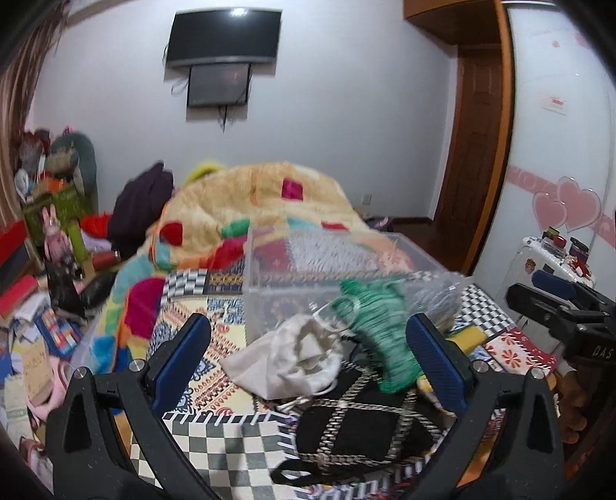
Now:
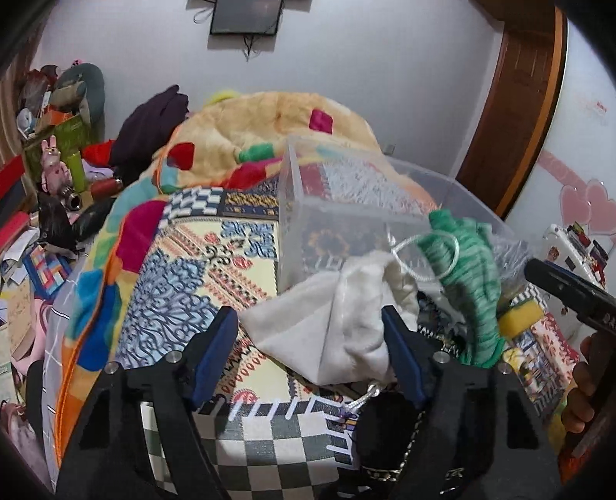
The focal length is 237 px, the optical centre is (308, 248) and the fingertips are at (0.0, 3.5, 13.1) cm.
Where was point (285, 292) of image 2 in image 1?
[248, 345]
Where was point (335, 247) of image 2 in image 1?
[291, 311]
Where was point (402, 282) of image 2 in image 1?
[324, 333]
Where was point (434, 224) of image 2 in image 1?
[344, 290]
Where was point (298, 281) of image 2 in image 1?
[257, 338]
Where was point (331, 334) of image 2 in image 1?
[268, 366]
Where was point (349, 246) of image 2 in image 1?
[303, 308]
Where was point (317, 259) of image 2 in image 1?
[276, 321]
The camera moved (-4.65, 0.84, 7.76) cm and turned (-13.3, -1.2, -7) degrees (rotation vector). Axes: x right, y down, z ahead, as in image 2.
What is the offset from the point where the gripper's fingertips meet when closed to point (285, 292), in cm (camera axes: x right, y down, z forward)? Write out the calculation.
In image 1: (248, 345)
Lens distortion: too large to triangulate
Estimated depth ≈ 13.7 cm
Right of the camera = (x − centre x) × depth / focal length = (285 − 308) × 13.7 / 237 = -1.3 cm
Down from the camera = (y − centre y) × depth / focal length = (292 − 248) × 13.7 / 237 = 2.5 cm
Offset = (right, down, depth) − fingertips = (-1.3, 2.5, 13.7) − (0.0, 3.5, 13.1) = (-1.3, -1.0, 0.6) cm
If I closed now, would that point be between the fingertips? maybe
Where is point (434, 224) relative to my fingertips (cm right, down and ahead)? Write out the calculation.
In image 1: (344, 290)
Lens distortion: too large to triangulate
Estimated depth ≈ 13.7 cm
Right of the camera ≈ 8.1 cm
Down from the camera ≈ -1.5 cm
Offset = (right, down, depth) − fingertips = (8.1, -1.5, 13.7) − (0.0, 3.5, 13.1) = (8.1, -5.0, 0.6) cm
If I closed now, would that point be between the fingertips? no
